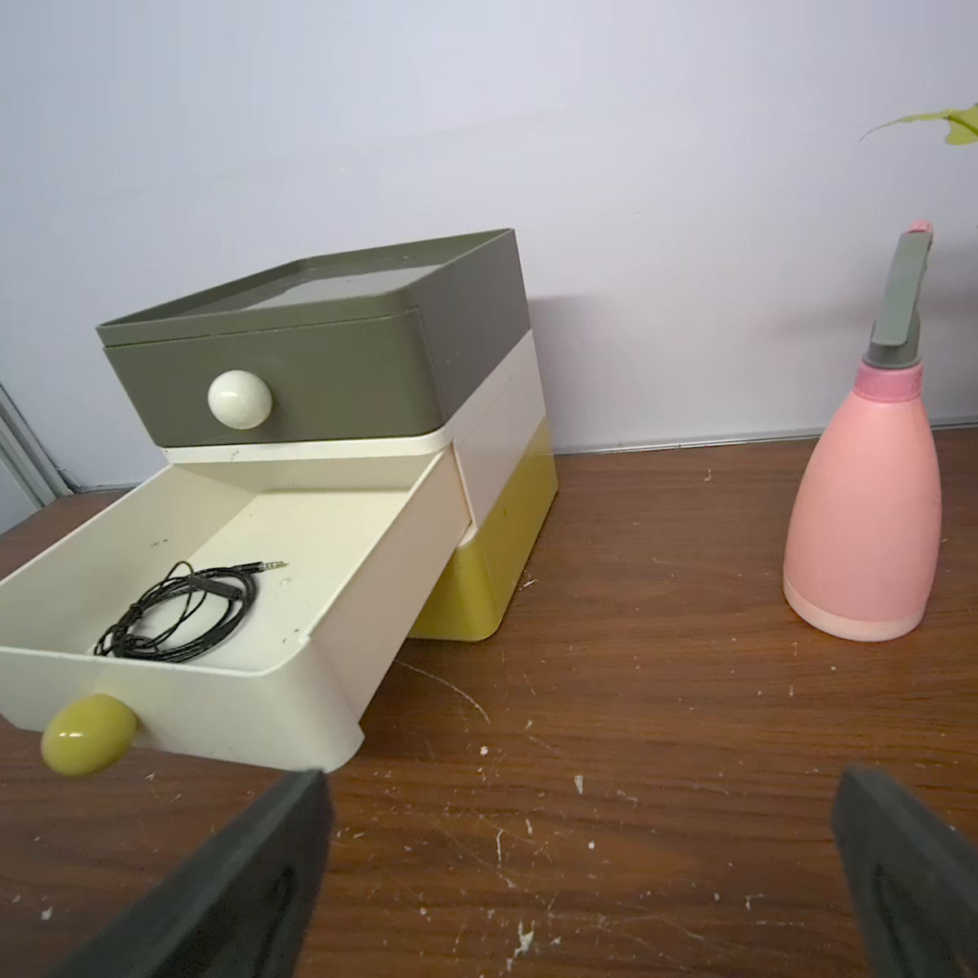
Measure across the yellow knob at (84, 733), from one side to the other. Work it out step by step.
Real span ≈ 2.9 cm
Edge pixels: (61, 710), (113, 762)
Span in pixels = √((113 - 61)² + (762 - 710)²) = 74 px
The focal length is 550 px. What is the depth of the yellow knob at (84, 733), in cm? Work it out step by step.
Depth = focal length · real span / span in pixels = 550 · 2.9 / 74 = 21.6 cm
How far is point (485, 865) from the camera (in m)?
0.261
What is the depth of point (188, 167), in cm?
51.9
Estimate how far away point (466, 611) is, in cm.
36.2
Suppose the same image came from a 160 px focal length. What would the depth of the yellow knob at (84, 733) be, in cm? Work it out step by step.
Depth = focal length · real span / span in pixels = 160 · 2.9 / 74 = 6.3 cm
